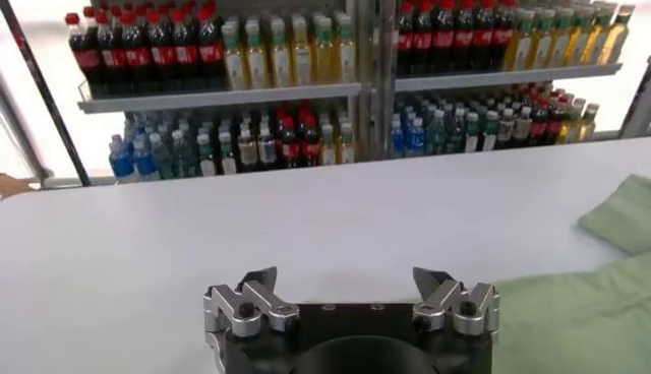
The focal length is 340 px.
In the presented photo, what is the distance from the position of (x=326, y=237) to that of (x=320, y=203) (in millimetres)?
60

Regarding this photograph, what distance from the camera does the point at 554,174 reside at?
43.2 cm

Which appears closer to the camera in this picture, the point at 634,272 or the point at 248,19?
the point at 634,272

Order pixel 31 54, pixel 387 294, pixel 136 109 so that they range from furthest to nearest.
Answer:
1. pixel 136 109
2. pixel 31 54
3. pixel 387 294

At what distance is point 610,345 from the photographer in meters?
0.230

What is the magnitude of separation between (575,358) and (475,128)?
3.785ft

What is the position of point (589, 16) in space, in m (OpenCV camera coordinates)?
(0.886, -0.589, 1.117)

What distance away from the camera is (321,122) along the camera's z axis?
122.6cm

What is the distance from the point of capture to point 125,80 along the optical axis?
40.12 inches

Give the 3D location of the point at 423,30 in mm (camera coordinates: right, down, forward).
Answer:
(316, -520, 1076)

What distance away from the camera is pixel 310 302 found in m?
0.275

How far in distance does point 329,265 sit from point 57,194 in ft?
1.213

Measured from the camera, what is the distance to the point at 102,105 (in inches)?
40.14

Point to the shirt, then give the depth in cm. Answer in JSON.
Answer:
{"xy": [581, 316], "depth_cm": 25.0}

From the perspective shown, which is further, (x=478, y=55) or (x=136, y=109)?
(x=478, y=55)

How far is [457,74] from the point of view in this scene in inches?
44.88

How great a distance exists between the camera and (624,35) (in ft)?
3.840

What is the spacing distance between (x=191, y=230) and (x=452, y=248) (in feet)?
0.876
